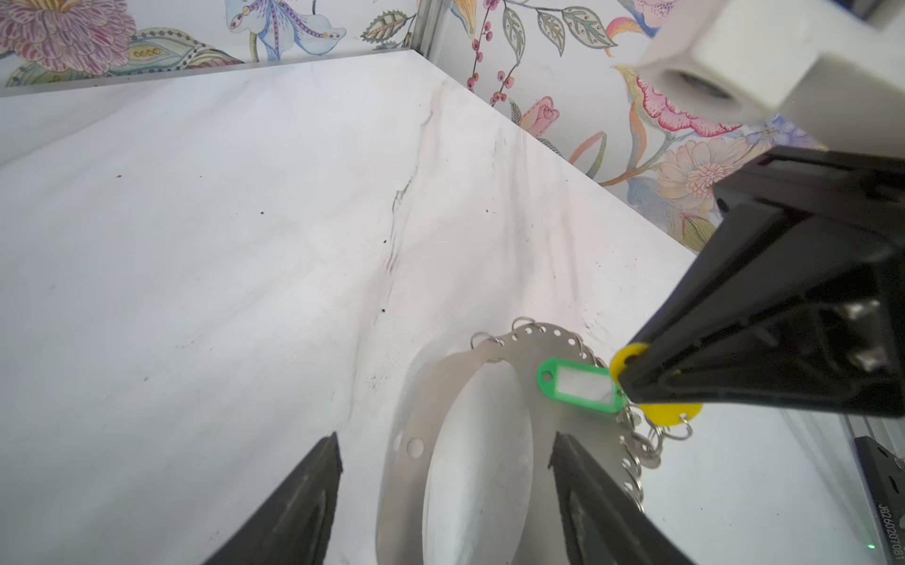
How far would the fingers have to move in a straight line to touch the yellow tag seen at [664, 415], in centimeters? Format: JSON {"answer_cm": 10.5}
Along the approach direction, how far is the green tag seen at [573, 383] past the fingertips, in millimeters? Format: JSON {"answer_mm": 72}
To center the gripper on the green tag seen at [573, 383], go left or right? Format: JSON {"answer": "right"}
